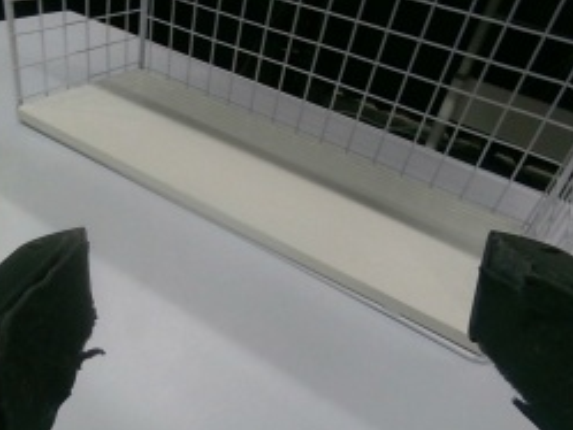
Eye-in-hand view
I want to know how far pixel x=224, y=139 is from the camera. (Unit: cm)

Looks like 42.2 centimeters.

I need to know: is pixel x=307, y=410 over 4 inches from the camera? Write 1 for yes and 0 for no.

1

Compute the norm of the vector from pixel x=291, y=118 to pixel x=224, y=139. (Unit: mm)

approx 112 millimeters

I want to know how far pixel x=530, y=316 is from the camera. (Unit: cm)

That's 8.3 centimeters.

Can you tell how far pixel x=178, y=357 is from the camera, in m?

It's roughly 0.248 meters from the lens.

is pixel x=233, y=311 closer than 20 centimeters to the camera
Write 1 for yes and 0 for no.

0

